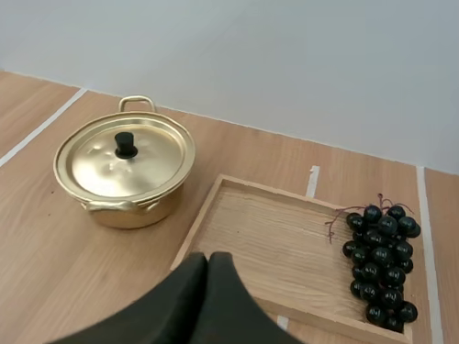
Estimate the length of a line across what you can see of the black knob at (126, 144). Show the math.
Physical size ~ 3.1 cm
Edges: (126, 132), (126, 158)
Size in the image = 158 - 132 = 26 px
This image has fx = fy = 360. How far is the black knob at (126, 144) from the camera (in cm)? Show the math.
Depth = focal length * physical size / size in the image = 360 * 3.1 / 26 = 42.9 cm
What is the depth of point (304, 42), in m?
0.492
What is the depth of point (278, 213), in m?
0.475
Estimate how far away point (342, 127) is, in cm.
56.8
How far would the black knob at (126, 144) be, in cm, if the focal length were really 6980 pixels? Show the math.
Depth = focal length * physical size / size in the image = 6980 * 3.1 / 26 = 832.2 cm
